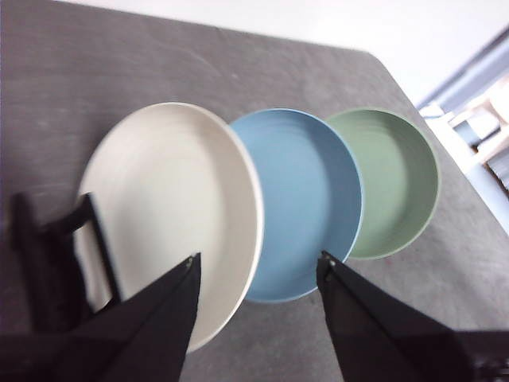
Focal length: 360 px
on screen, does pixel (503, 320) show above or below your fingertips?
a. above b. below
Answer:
b
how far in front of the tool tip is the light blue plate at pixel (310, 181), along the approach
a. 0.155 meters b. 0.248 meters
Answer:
b
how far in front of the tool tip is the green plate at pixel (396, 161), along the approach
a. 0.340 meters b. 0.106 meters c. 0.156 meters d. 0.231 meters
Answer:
a
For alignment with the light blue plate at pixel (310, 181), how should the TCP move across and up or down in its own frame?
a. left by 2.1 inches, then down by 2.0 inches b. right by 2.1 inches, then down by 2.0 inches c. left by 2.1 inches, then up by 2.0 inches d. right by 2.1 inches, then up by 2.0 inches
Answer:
b
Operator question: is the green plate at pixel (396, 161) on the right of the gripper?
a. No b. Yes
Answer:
b
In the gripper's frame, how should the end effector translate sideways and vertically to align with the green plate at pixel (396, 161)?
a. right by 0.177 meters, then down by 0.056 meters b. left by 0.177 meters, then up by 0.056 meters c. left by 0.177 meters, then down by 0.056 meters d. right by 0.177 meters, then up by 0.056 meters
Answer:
a
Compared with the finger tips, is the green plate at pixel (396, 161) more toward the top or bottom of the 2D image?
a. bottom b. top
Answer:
b
